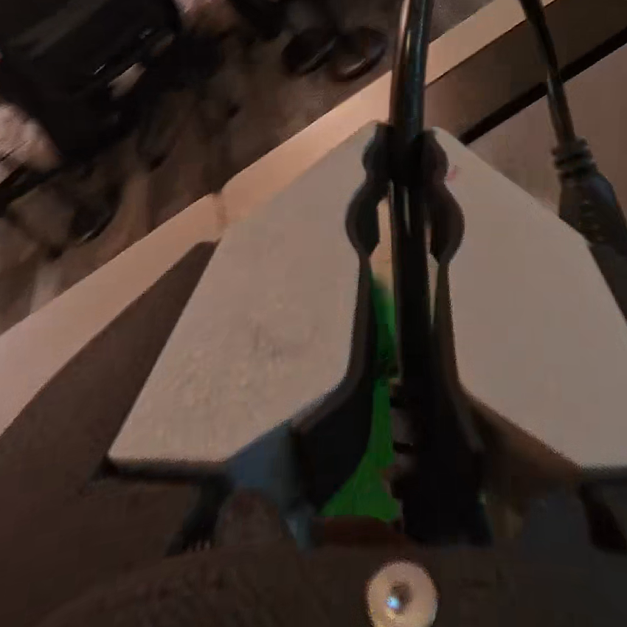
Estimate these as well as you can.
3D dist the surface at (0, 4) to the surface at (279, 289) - 2.19 meters
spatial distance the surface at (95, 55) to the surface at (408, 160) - 2.31 meters
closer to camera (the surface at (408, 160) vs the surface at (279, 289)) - the surface at (279, 289)
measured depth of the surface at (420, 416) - 0.14 meters
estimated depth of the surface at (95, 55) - 2.11 meters
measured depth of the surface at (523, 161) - 0.53 meters
